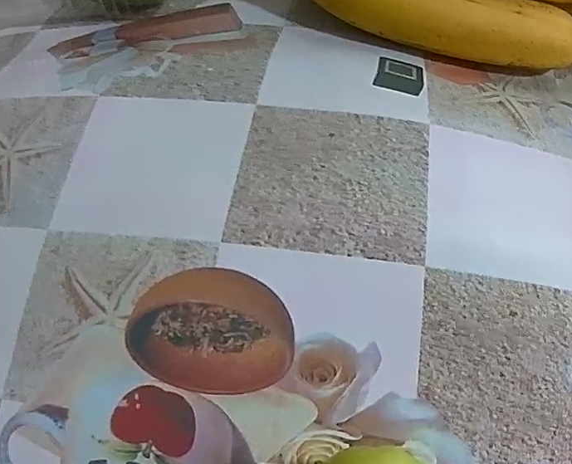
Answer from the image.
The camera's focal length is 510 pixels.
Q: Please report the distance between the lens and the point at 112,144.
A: Along the camera's viewing axis, the point at 112,144 is 19.2 centimetres out.
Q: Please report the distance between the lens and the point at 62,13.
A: Along the camera's viewing axis, the point at 62,13 is 24.9 centimetres out.
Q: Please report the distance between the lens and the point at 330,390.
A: Along the camera's viewing axis, the point at 330,390 is 14.5 centimetres out.
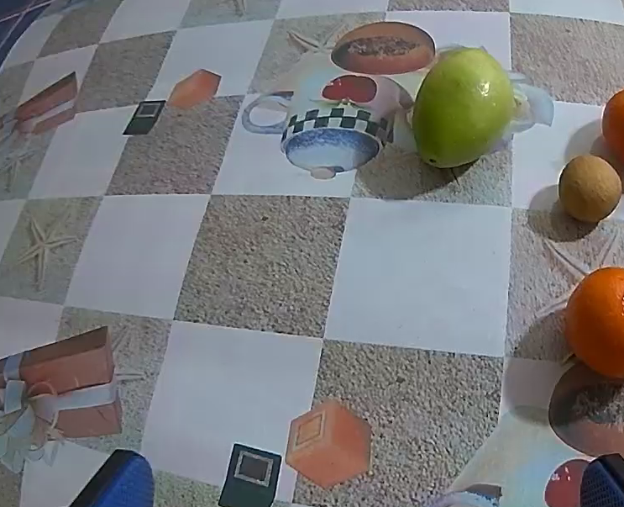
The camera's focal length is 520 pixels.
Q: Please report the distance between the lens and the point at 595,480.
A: Along the camera's viewing axis, the point at 595,480 is 9.1 centimetres out.
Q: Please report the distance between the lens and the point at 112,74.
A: Along the camera's viewing axis, the point at 112,74 is 30.8 centimetres out.
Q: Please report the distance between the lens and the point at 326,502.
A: Along the camera's viewing axis, the point at 326,502 is 16.4 centimetres out.
